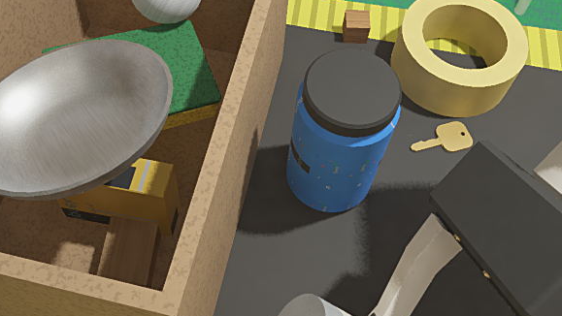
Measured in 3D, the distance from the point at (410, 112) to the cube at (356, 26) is 97 mm.
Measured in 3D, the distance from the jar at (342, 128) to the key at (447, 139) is 185 mm.
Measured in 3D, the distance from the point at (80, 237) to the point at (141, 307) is 211 mm.
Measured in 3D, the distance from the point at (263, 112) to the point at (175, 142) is 82 mm.
